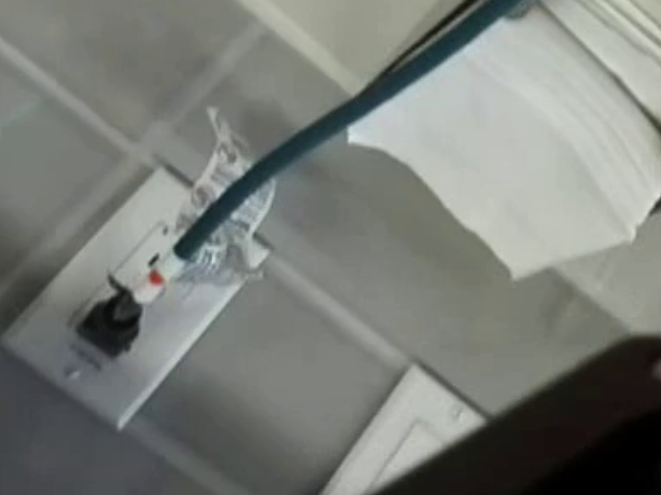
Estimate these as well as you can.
From this vantage point, how far off is pixel x=222, y=390? Measure in cm. Leave out the unit. -> 66.2
Verify: pixel x=583, y=40 has smaller depth from the camera than pixel x=421, y=280. Return a boolean. -> true
Could you estimate how far pixel x=286, y=79 is from the camera? Measure in cm. Leave out the unit. -> 68.8
depth of pixel x=228, y=62
Measure in cm. Leave out the unit. -> 68.3
